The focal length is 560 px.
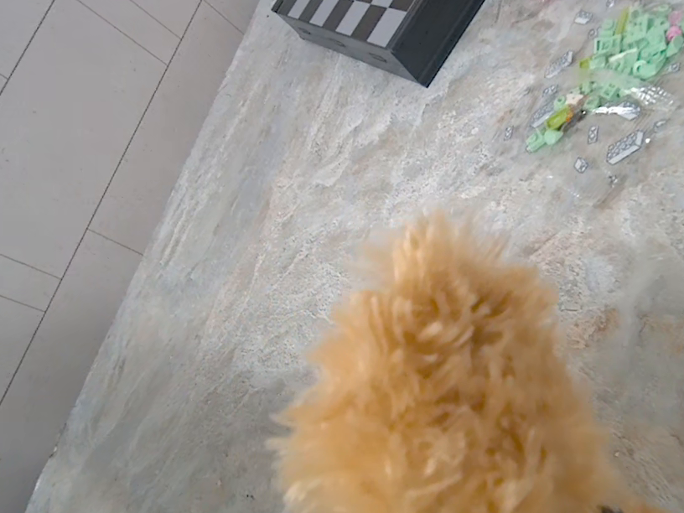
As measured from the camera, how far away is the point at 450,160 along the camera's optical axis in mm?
358

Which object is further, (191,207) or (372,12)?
(191,207)

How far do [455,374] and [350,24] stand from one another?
42.3cm

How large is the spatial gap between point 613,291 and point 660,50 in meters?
0.12

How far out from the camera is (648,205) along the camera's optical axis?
239mm

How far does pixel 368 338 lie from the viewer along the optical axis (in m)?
0.08

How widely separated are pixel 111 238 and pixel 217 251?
24.1cm

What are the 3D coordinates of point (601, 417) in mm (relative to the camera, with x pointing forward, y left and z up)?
(215, -108, -63)

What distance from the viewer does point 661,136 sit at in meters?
0.25

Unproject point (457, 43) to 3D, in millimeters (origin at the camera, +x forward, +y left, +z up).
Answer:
(407, -85, 142)

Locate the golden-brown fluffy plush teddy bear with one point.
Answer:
[446,449]

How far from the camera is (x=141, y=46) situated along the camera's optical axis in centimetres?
75.7

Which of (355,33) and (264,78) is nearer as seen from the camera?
(355,33)

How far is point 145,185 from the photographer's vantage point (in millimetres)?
758

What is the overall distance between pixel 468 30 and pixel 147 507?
40.5 centimetres

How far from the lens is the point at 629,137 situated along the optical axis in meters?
0.25

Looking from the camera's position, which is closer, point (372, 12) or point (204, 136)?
point (372, 12)

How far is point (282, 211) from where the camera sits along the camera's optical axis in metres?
0.49
